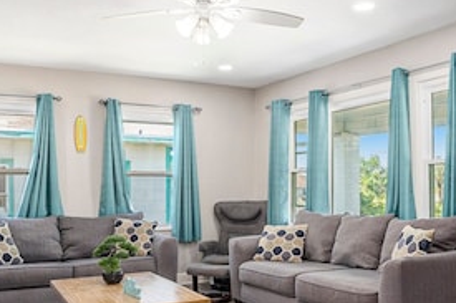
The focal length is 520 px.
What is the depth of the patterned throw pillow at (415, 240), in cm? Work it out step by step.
Edge pixels: (394, 245), (432, 245)
Real size ≈ 28.0 cm
Size in the image = 432 − 394 = 38 px
Depth = focal length × real size / size in the image = 520 × 28.0 / 38 = 383.2 cm
